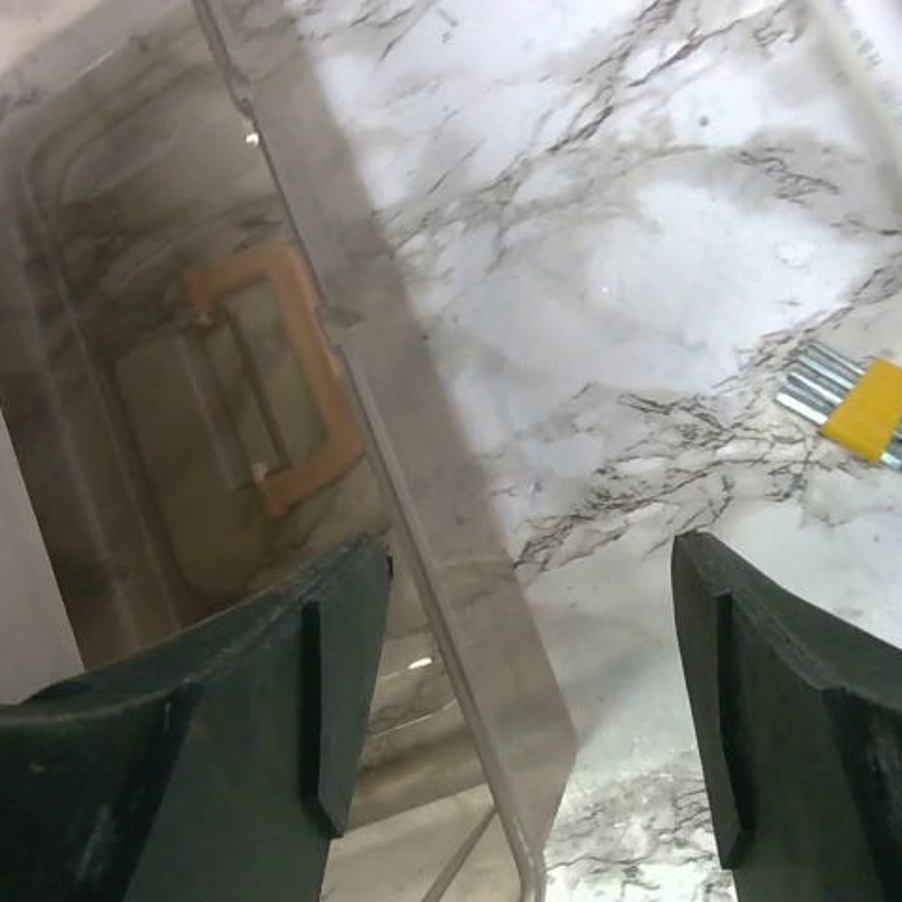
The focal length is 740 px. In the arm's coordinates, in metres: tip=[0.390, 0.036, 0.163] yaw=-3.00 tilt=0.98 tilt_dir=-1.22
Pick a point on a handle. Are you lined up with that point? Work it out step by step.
Handle: at (277, 264)
Going straight down, the gripper lands at: (655, 531)
Gap right in the image ~ -0.170 m
Gap up in the image ~ 0.123 m
Image right, in the arm's axes = (cos(yaw), sin(yaw)) = (cos(-3.00), sin(-3.00)) = (-0.990, -0.141)
Image up, in the arm's axes = (-sin(yaw), cos(yaw)) = (0.141, -0.990)
Move = gap right * image right + gap up * image up = -0.170 * (-0.990, -0.141) + 0.123 * (0.141, -0.990) = (0.186, -0.098) m
New position = tip + move = (0.390, 0.036) + (0.186, -0.098) = (0.576, -0.062) m
Distance to move = sqrt(0.186**2 + (-0.098)**2) = 0.210 m
Lined up (within 0.02 m)? 0.210 >= 0.02, so no
